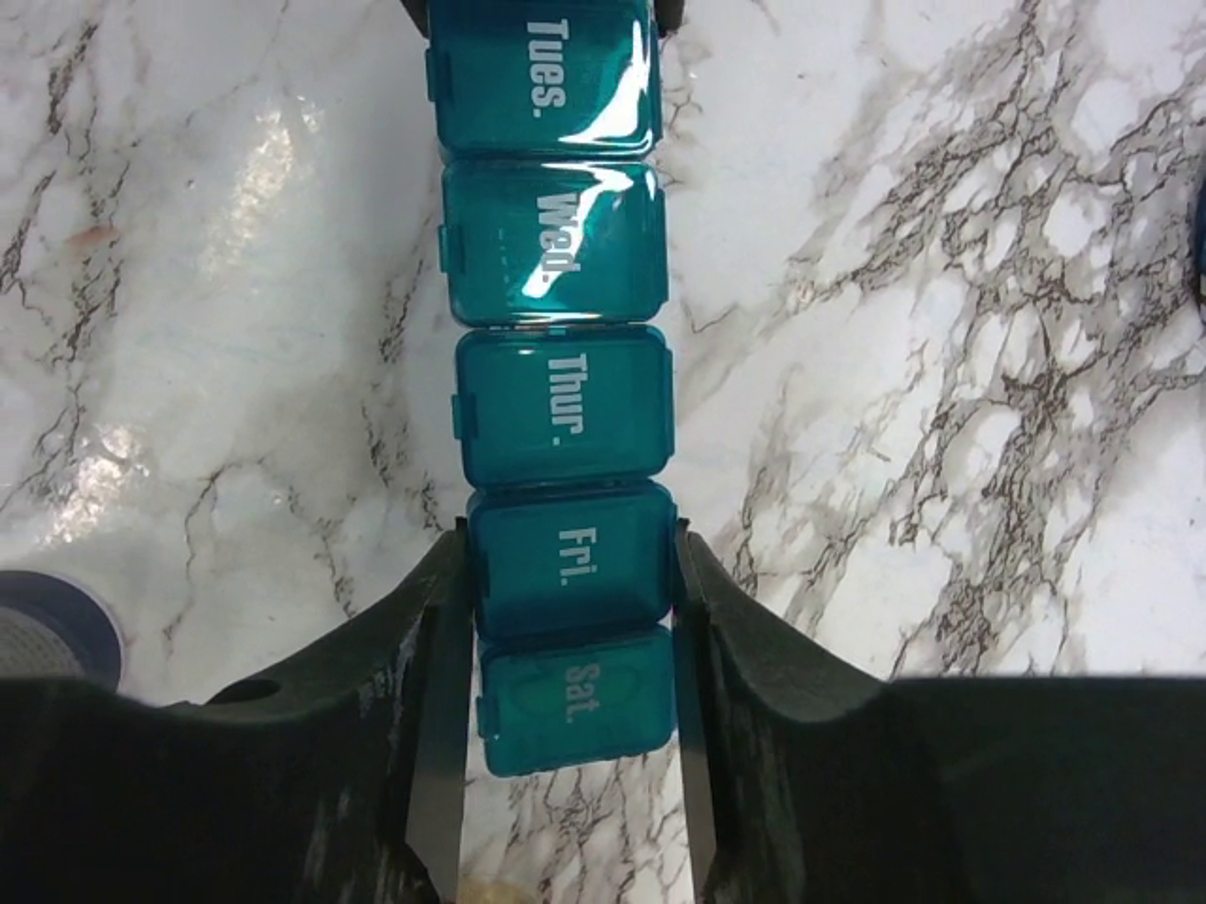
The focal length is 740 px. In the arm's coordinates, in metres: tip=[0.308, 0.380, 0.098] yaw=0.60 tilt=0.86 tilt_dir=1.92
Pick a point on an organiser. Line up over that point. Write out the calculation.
Organiser: pixel (558, 707)
Spot straight below the gripper: (577, 553)
Offset right in the picture ≈ -0.006 m
Offset up in the picture ≈ -0.028 m
Picture right, in the arm's axes = (cos(yaw), sin(yaw)) = (cos(0.60), sin(0.60)) = (0.825, 0.565)
Picture up, in the arm's axes = (-sin(yaw), cos(yaw)) = (-0.565, 0.825)
Move = offset right × picture right + offset up × picture up = -0.006 × (0.825, 0.565) + (-0.028) × (-0.565, 0.825) = (0.011, -0.026) m
Goal = tip + move = (0.308, 0.380) + (0.011, -0.026) = (0.319, 0.354) m
Length of the move = √(0.011² + (-0.026)²) = 0.028 m
Lined up to begin with (within 0.02 m)? 0.028 ≥ 0.02, so no
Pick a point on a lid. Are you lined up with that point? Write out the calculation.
Lid: pixel (547, 243)
Spot straight below the gripper: (577, 553)
Offset right in the picture ≈ -0.009 m
Offset up in the picture ≈ 0.058 m
Picture right, in the arm's axes = (cos(yaw), sin(yaw)) = (cos(0.60), sin(0.60)) = (0.825, 0.565)
Picture up, in the arm's axes = (-sin(yaw), cos(yaw)) = (-0.565, 0.825)
Move = offset right × picture right + offset up × picture up = -0.009 × (0.825, 0.565) + 0.058 × (-0.565, 0.825) = (-0.040, 0.043) m
Goal = tip + move = (0.308, 0.380) + (-0.040, 0.043) = (0.268, 0.423) m
Length of the move = √((-0.040)² + 0.043²) = 0.059 m
Lined up (within 0.02 m)? 0.059 ≥ 0.02, so no
